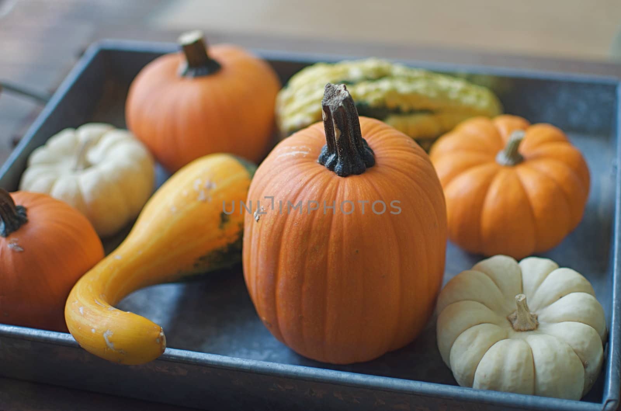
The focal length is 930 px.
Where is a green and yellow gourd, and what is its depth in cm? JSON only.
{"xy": [386, 97], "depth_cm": 59.8}
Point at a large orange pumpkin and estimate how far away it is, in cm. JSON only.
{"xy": [347, 243], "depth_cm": 44.8}
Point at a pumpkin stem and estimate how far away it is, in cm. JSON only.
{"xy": [343, 134], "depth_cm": 44.9}
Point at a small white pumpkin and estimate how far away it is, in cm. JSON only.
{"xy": [521, 328], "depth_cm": 46.7}
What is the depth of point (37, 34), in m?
0.832
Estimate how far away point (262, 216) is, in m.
0.465
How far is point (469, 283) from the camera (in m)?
0.490
